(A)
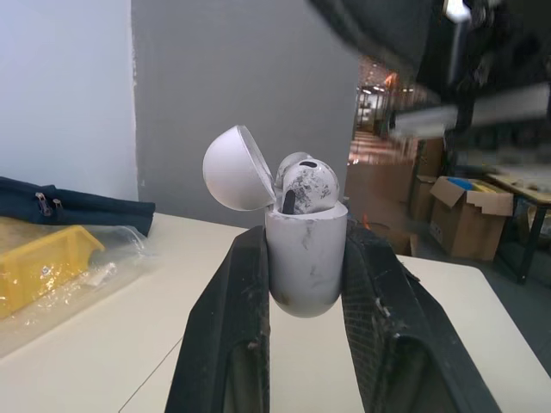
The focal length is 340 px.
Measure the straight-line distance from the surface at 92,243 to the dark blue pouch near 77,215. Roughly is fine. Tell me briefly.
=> Just about 7 centimetres.
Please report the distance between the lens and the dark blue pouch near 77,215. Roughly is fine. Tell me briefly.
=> About 52 centimetres from the camera.
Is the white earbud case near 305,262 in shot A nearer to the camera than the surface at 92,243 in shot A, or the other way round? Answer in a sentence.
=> The white earbud case near 305,262 in shot A is the nearer one.
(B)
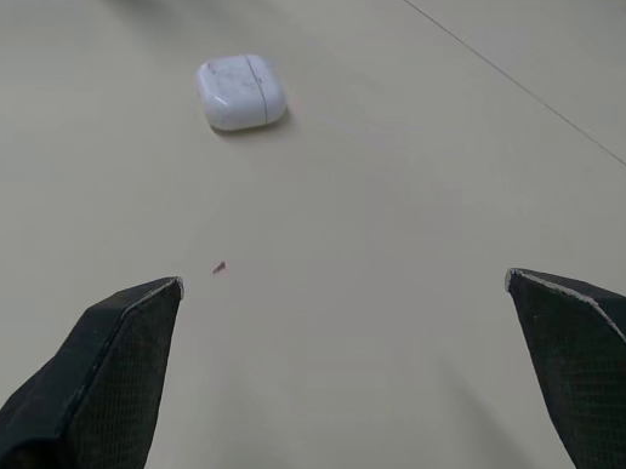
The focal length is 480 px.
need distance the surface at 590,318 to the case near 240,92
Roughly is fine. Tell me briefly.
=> ~21 centimetres
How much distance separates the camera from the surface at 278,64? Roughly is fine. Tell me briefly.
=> 28 centimetres from the camera.
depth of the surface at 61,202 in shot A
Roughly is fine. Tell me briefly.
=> 50 centimetres from the camera.
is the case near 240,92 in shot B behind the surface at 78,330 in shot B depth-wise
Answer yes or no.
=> Yes.
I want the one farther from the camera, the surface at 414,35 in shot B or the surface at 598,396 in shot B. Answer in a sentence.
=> The surface at 414,35 in shot B is further away.
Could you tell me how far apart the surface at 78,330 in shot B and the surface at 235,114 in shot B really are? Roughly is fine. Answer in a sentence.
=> My estimate is 18 centimetres.
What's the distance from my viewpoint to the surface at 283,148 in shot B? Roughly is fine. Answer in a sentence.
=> The depth is 24 centimetres.
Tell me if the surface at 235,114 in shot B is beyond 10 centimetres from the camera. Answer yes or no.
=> Yes.
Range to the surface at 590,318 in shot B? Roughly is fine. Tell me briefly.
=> 7 centimetres or so.
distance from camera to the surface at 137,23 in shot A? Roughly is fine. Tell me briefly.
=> Somewhere near 77 centimetres.
